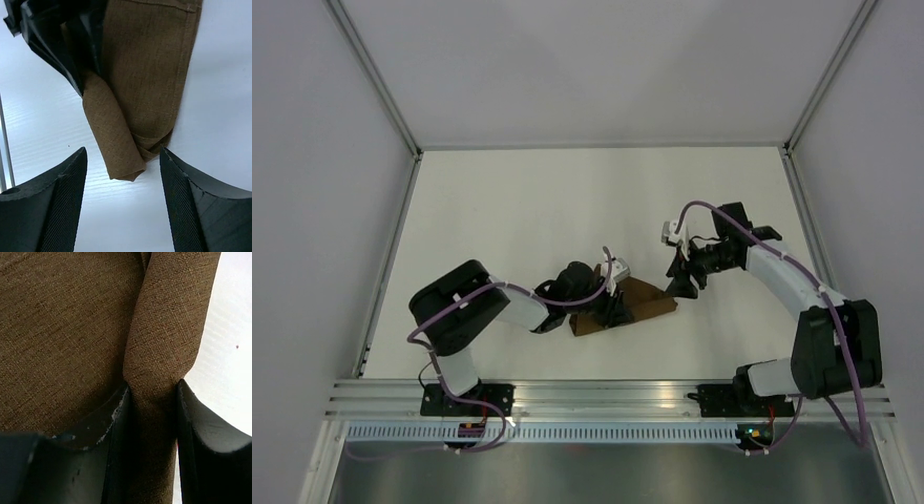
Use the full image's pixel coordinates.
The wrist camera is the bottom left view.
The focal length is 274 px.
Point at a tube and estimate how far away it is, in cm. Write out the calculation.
Pixel: (179, 296)
Edges: (127, 344), (195, 359)
Apparent span = sqrt((195 - 127)**2 + (359 - 344)**2) = 70 px
Physical span ~ 3.7 cm
Distance = focal length * physical span / apparent span = 274 * 3.7 / 70 = 14.5 cm
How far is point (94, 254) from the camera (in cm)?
15.9
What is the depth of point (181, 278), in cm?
14.3
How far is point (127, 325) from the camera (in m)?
0.16
